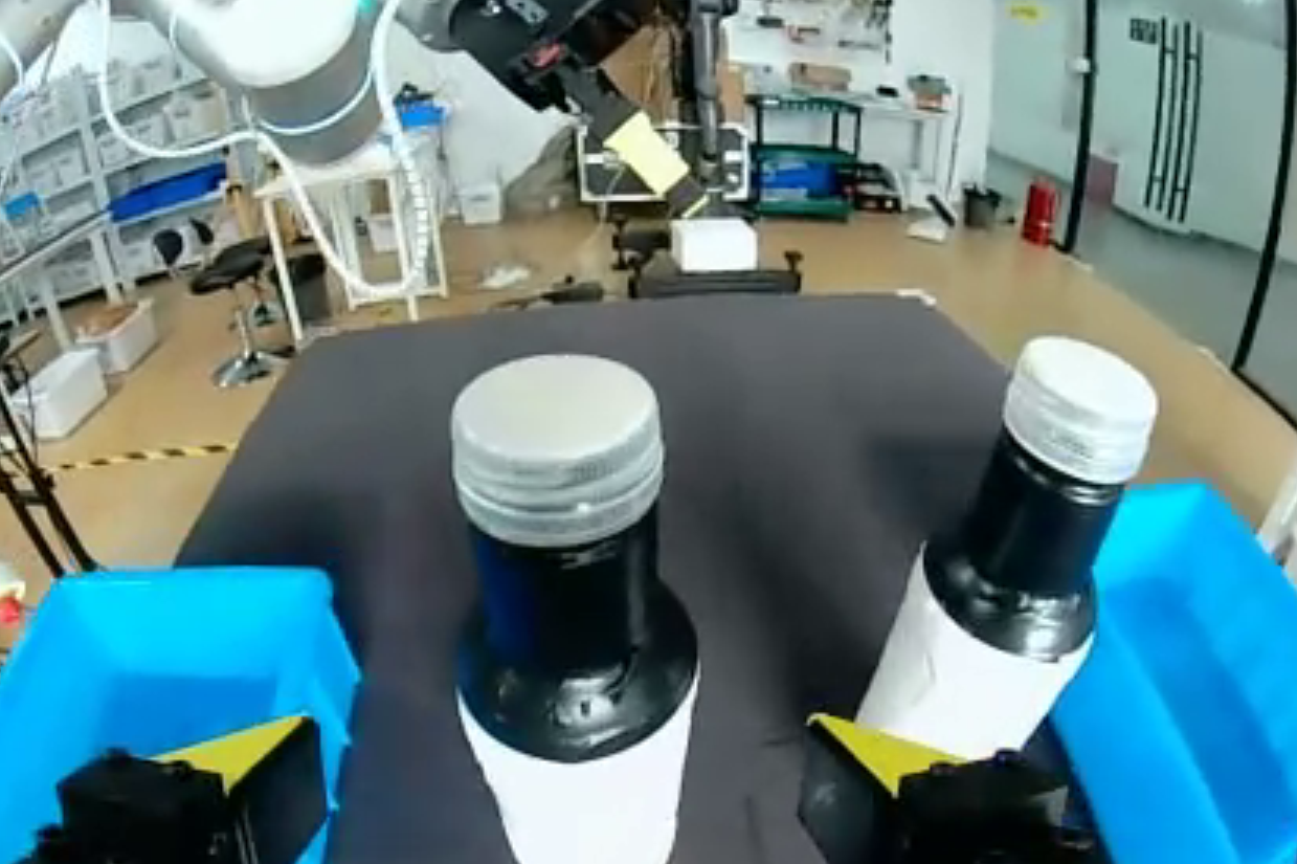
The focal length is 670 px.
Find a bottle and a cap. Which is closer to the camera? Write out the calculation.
Bottle: pixel (993, 626), depth ~ 15.0 cm
Cap: pixel (554, 435), depth ~ 11.3 cm
Depths: 11.3 < 15.0
Closer: cap
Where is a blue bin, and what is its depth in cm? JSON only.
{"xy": [149, 664], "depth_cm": 29.4}
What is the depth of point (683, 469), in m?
0.43
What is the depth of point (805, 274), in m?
2.76
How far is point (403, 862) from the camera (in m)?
0.23
